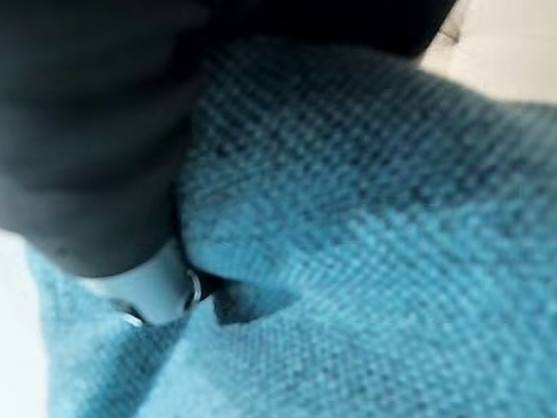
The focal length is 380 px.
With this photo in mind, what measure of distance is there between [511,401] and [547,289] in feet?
0.056

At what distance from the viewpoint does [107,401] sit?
0.096m

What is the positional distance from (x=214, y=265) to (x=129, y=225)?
0.018 meters

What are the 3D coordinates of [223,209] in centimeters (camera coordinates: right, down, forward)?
(-1.0, 0.0, 6.8)

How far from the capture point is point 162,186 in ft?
0.226

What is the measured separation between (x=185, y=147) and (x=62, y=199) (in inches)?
0.85

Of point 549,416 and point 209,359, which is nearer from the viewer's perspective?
point 549,416

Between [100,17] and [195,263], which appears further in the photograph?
[195,263]

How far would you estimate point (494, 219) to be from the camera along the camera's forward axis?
0.056m

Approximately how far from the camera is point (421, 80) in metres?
0.064

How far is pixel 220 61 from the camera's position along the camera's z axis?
0.068 m

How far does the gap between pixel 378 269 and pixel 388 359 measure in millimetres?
16

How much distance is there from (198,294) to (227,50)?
0.169ft

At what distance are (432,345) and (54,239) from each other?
6.7 cm

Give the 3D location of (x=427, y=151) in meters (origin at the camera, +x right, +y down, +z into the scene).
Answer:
(0.023, -0.009, 0.060)

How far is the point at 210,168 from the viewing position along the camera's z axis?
0.068 meters

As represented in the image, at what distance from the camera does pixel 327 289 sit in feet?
0.222

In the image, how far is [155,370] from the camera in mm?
97

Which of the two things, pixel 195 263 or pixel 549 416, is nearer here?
pixel 549 416

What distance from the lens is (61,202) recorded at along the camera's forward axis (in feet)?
0.200

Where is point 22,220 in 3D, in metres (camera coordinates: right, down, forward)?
(-0.042, 0.002, 0.062)
